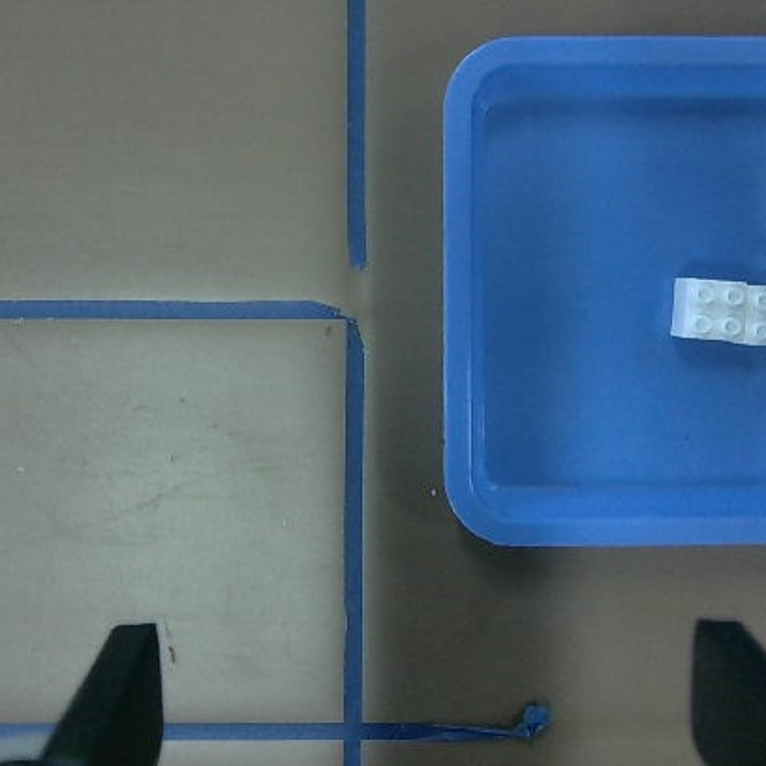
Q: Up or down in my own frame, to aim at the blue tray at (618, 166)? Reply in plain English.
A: In image space, the end effector points at the blue tray at (618, 166) after moving up.
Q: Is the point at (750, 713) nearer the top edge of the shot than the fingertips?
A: No.
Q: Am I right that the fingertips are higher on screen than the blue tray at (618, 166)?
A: No.
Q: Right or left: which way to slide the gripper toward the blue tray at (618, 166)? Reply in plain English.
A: Measured against the claw, the blue tray at (618, 166) lies right.
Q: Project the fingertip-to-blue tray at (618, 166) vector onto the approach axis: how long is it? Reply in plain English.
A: The approach-axis offset between the TCP and the blue tray at (618, 166) is 0.336 m.
